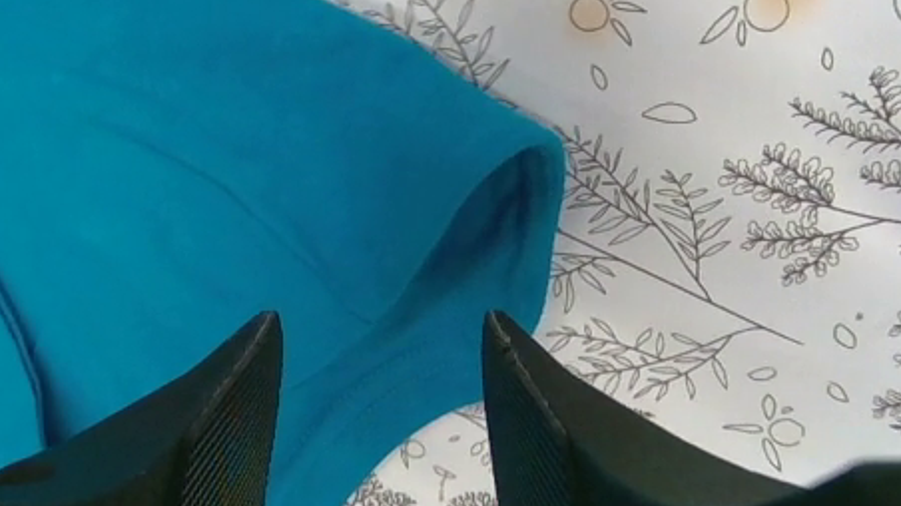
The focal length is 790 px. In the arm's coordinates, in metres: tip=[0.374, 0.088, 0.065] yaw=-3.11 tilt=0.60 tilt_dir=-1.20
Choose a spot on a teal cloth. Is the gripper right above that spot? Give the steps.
Teal cloth: pixel (56, 140)
Going straight down, the gripper lands at: (417, 262)
Error right in the picture ≈ -0.097 m
Error up in the picture ≈ 0.023 m
Picture right, in the arm's axes = (cos(yaw), sin(yaw)) = (cos(-3.11), sin(-3.11)) = (-1.000, -0.032)
Picture up, in the arm's axes = (-sin(yaw), cos(yaw)) = (0.032, -1.000)
Move = error right × picture right + error up × picture up = -0.097 × (-1.000, -0.032) + 0.023 × (0.032, -1.000) = (0.098, -0.020) m
Target = tip + move = (0.374, 0.088) + (0.098, -0.020) = (0.472, 0.068) m
Distance to move = √(0.098² + (-0.020)²) = 0.100 m
Lined up (within 0.02 m)? 0.100 ≥ 0.02, so no
